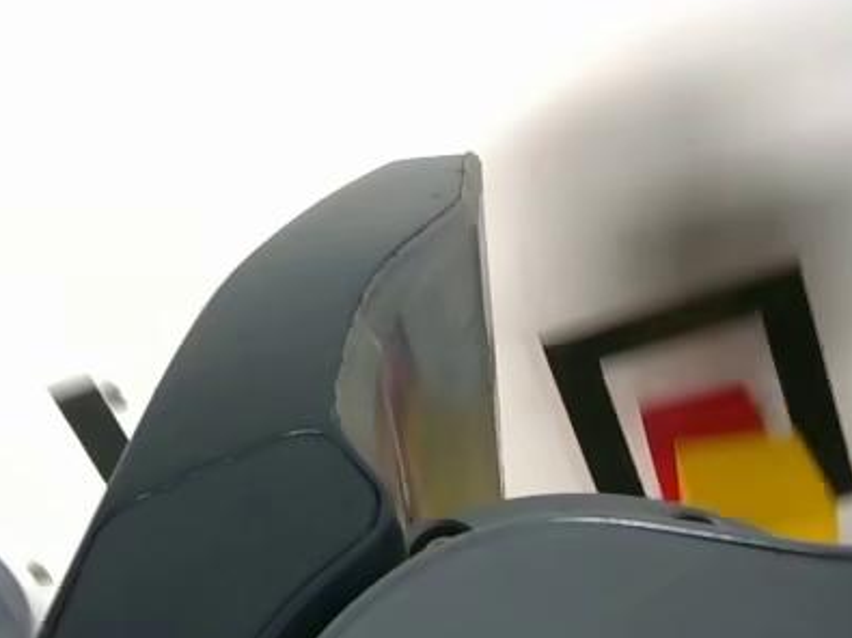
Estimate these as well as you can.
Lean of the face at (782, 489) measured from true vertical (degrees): 1
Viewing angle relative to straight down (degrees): 25
